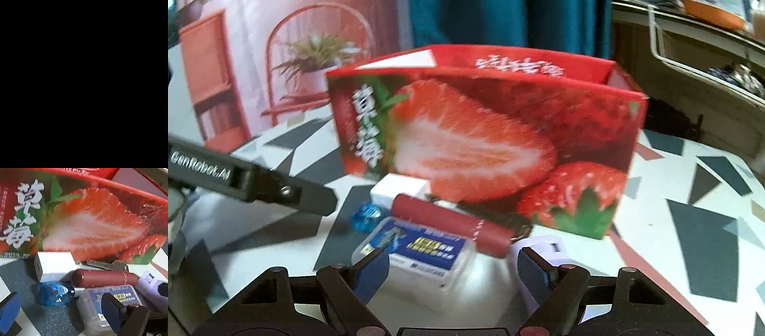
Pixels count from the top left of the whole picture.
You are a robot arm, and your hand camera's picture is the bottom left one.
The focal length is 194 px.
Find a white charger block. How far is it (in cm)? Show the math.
Position in the image: (54, 266)
Edge pixels: (34, 267), (78, 267)
Size in the image = 78 − 34 = 44 px
Real size ≈ 5.5 cm
Distance from the camera = focal length × real size / size in the image = 194 × 5.5 / 44 = 24.2 cm
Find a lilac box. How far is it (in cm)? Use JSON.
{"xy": [152, 289], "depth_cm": 25.8}
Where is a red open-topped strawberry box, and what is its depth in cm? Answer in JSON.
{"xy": [63, 210], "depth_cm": 21.6}
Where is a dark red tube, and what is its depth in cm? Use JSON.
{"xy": [105, 278], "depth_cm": 23.7}
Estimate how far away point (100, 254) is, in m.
0.283
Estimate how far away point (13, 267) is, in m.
0.242
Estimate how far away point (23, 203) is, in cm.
19.8
